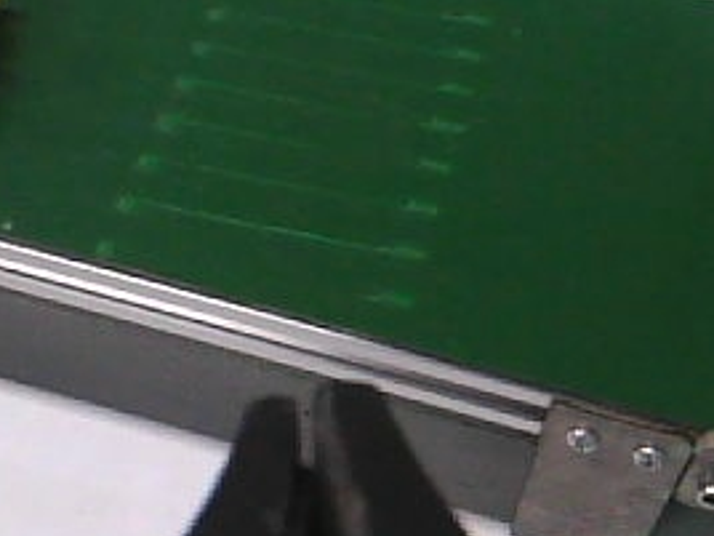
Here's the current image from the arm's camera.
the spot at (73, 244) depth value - 32 cm
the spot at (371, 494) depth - 9 cm
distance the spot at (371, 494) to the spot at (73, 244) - 24 cm
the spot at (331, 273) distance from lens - 32 cm
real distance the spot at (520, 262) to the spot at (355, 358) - 5 cm
